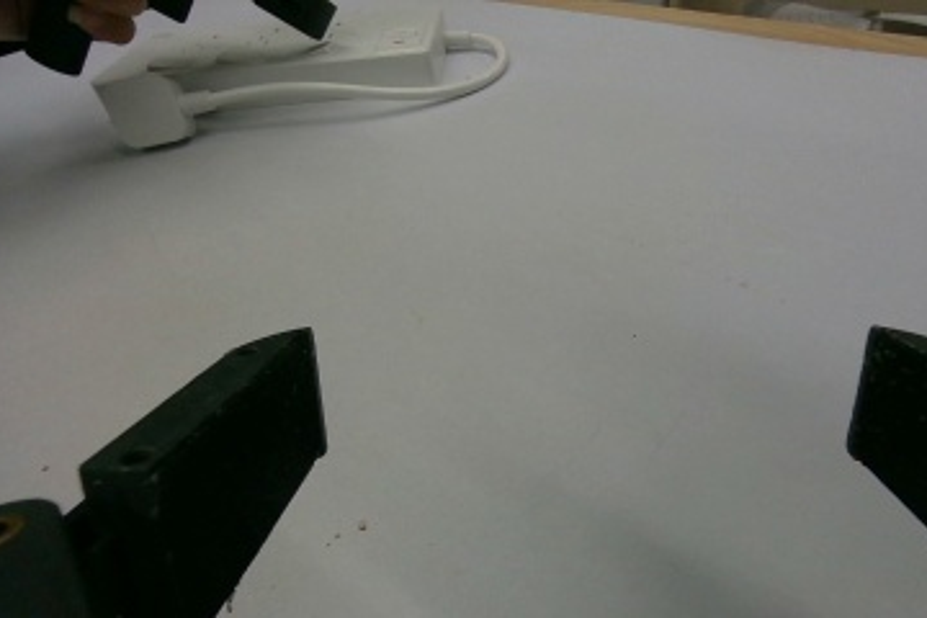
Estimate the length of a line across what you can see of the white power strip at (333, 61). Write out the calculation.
Real span ≈ 23.3 cm
Endpoints: (101, 100), (490, 36)
Span in pixels = √((490 − 101)² + (100 − 36)²) = 394 px
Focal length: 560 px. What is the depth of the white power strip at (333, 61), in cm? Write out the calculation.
Depth = focal length × real span / span in pixels = 560 × 23.3 / 394 = 33.1 cm
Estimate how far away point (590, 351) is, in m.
0.19
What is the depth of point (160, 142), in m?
0.32
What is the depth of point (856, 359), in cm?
17.4
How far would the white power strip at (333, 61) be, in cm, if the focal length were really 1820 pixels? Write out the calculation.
Depth = focal length × real span / span in pixels = 1820 × 23.3 / 394 = 107.6 cm
